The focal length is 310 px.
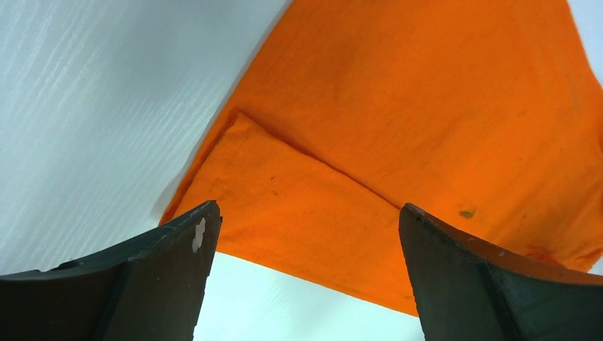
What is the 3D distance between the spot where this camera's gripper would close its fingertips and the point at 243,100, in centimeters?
9.4

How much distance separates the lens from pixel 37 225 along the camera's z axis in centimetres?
19.5

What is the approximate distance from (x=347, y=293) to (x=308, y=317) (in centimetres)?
5.0

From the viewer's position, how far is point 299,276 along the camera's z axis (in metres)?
0.295

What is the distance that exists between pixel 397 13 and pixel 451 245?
0.583 ft

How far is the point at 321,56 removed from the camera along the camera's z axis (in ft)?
0.678

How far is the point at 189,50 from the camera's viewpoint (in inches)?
7.07

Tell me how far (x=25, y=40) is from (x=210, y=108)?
3.75 inches

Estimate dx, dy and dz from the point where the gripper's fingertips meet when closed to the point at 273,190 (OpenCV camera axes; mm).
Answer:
(-26, -3, 91)

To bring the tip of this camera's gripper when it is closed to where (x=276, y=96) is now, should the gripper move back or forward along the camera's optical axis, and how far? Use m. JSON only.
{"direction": "forward", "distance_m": 0.060}

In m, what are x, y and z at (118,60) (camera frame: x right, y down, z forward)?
(-0.105, -0.062, 0.170)

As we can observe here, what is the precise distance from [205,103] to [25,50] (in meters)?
0.091

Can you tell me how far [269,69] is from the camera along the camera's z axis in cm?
19.9

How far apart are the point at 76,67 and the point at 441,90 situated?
25.1 cm

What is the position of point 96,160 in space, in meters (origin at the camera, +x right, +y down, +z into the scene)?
(-0.131, -0.006, 0.189)

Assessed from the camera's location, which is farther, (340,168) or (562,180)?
(562,180)

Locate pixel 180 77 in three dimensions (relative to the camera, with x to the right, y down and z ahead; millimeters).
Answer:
(-76, -56, 184)

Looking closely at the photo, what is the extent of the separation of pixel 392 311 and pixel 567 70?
318mm

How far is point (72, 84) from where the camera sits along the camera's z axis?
6.61 inches

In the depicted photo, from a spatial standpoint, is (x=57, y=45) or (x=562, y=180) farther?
(x=562, y=180)

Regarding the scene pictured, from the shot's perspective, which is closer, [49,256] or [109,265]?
[109,265]

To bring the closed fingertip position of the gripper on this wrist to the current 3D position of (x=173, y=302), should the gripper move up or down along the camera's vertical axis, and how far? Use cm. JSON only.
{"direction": "down", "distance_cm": 2.4}

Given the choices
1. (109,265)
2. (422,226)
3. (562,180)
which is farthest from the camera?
(562,180)

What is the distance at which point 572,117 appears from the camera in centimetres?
32.1

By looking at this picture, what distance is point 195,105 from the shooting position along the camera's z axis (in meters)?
0.194

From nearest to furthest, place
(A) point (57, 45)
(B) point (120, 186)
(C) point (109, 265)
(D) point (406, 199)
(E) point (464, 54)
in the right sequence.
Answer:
(C) point (109, 265) < (A) point (57, 45) < (B) point (120, 186) < (E) point (464, 54) < (D) point (406, 199)

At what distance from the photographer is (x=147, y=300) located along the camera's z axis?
0.276 ft
